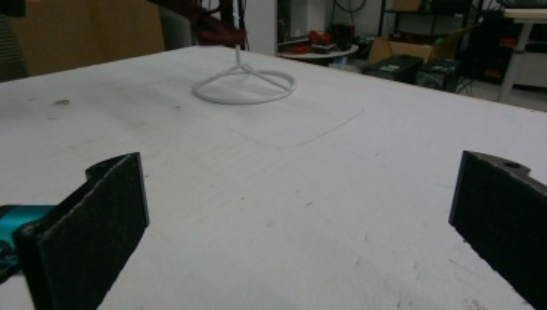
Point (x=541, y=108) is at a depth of 78 inches.
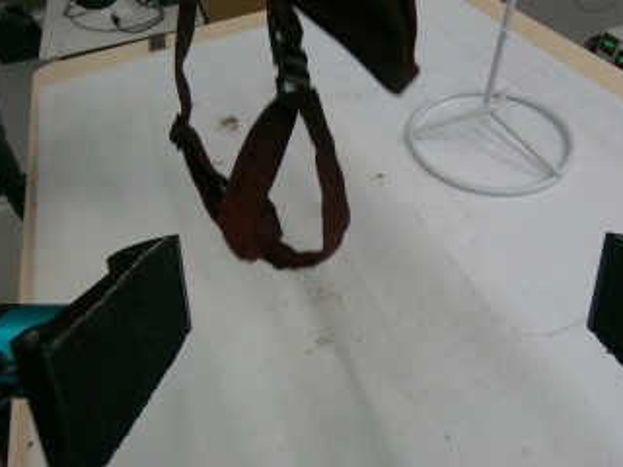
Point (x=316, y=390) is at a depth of 9 inches.
